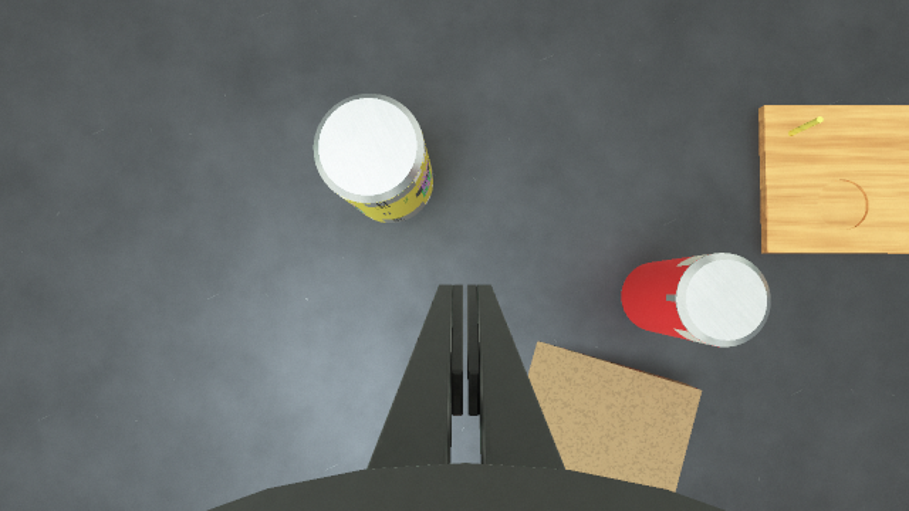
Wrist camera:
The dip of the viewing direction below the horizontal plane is 87 degrees.
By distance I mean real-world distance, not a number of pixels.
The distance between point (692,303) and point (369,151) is 20.3 cm.
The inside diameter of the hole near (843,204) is 3.8 cm.
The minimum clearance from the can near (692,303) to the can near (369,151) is 16.2 cm.
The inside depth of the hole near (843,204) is 0.3 cm.
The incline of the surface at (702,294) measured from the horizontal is 0 degrees.
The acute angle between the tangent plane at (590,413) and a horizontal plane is 17 degrees.
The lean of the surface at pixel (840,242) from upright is 90 degrees.
